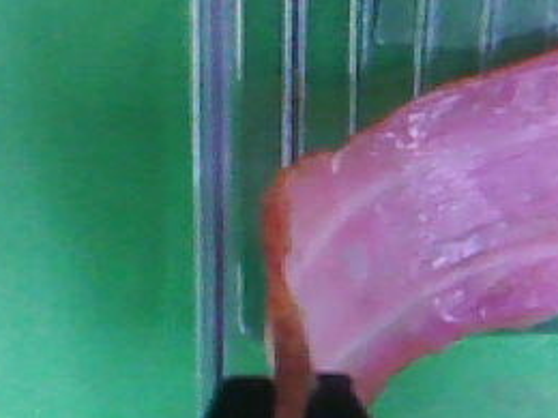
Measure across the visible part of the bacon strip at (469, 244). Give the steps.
Actual size: about 4.2 cm
Edges: (406, 105), (508, 327)
Size in the image = sqrt((508 - 406)^2 + (327 - 105)^2) = 244 px
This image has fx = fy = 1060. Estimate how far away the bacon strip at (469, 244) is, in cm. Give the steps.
Distance = focal length * actual size / size in the image = 1060 * 4.2 / 244 = 18.2 cm
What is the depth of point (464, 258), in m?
0.174
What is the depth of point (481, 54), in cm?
17.9
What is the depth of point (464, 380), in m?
0.199
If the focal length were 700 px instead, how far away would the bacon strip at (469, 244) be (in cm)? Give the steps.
Distance = focal length * actual size / size in the image = 700 * 4.2 / 244 = 12.0 cm
